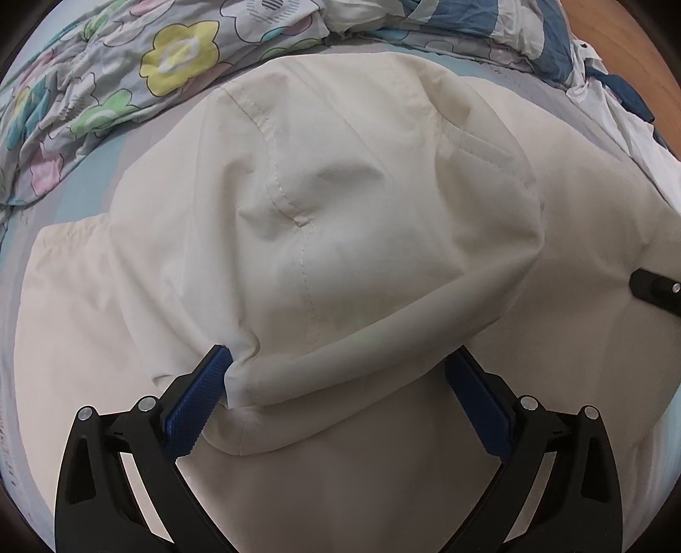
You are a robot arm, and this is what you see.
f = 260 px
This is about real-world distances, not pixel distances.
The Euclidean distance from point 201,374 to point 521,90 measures 53 centimeters.
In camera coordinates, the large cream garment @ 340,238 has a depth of 9 centimeters.
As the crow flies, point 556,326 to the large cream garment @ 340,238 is 12 centimeters.
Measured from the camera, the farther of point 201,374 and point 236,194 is point 236,194.
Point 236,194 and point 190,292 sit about 5 centimeters from each other.
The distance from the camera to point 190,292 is 10 centimeters.
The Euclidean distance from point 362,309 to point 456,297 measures 3 centimeters.
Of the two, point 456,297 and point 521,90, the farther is point 521,90.
